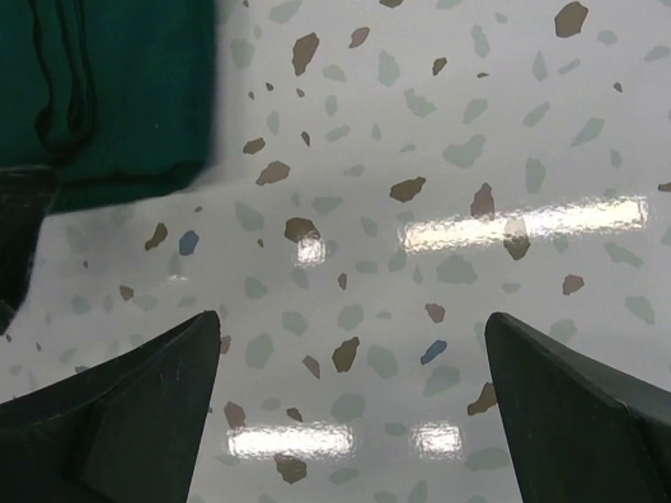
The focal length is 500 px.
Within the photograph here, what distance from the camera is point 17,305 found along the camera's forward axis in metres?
0.210

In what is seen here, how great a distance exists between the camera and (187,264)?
0.295 meters

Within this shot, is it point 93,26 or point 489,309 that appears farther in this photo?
point 93,26

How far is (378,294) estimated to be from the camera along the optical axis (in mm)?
260

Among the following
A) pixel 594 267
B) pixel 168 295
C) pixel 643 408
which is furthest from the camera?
pixel 168 295

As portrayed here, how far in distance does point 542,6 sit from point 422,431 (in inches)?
8.74

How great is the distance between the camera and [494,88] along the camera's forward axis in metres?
0.252

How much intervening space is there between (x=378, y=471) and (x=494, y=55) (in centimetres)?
22.1

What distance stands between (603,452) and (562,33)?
9.00 inches

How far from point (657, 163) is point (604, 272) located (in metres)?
0.057

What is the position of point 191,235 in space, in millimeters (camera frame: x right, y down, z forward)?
(-84, -9, 296)

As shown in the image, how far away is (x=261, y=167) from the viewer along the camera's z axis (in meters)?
0.286

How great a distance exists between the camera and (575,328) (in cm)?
23.1

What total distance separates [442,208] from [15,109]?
0.262m

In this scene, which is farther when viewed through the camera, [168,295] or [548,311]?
[168,295]

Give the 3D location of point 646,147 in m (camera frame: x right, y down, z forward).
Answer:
(0.146, -0.049, 0.229)

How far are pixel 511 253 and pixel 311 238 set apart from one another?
4.11 inches

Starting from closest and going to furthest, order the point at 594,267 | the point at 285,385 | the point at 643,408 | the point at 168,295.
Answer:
the point at 643,408 → the point at 594,267 → the point at 285,385 → the point at 168,295

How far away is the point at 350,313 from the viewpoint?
10.37 inches

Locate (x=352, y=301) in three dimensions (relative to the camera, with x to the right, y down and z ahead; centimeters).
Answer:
(0.9, 2.7, 26.4)

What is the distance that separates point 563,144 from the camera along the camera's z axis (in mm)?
240

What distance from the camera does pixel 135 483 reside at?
94mm

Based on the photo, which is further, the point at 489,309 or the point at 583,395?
the point at 489,309
